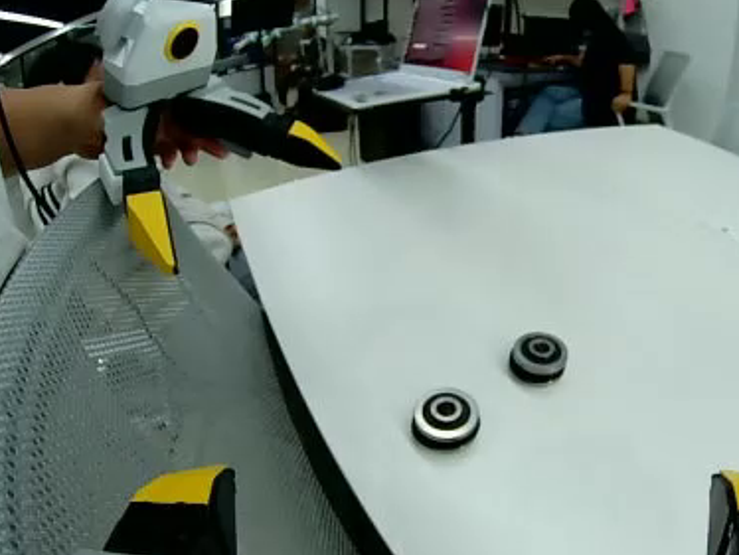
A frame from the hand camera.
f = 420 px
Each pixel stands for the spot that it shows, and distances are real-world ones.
range the point at (603,277) to the point at (455,437) - 8.9 in
nearer item, the point at (455,437) vs the point at (682,30) - The point at (455,437)
Euclidean the point at (568,423)–the point at (475,269) - 6.9 in
distance between the point at (267,297) and the point at (682,30) - 89.2 in
